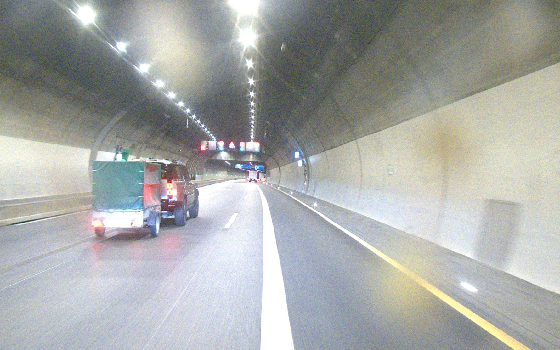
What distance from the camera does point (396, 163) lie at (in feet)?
53.2

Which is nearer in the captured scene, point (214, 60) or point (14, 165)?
point (14, 165)

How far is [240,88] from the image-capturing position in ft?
124

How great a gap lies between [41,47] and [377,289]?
19.6 metres

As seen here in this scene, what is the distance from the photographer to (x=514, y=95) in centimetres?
825

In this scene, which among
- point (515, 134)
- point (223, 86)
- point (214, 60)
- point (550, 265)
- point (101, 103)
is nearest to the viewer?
point (550, 265)

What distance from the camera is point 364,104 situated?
696 inches

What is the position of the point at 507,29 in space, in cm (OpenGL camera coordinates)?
(342, 209, -765)

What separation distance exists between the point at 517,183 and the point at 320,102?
16.4 meters

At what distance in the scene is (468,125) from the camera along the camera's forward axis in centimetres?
1029

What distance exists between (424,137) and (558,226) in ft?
20.1

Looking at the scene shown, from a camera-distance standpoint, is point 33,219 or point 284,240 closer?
point 284,240

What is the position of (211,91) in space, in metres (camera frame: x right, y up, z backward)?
(-5.69, 6.56, -42.00)

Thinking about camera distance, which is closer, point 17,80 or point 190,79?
point 17,80

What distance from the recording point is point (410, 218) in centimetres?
1425

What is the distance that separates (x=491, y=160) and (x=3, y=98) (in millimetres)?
21060

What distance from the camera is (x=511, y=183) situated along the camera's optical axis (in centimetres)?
880

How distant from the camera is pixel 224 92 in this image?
4152cm

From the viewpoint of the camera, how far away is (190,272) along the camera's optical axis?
8.11 m

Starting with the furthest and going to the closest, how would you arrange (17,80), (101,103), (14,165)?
(101,103), (14,165), (17,80)

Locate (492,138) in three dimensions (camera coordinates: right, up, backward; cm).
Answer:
(390, 65, -935)

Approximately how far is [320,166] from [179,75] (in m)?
11.4

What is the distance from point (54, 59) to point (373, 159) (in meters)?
15.1
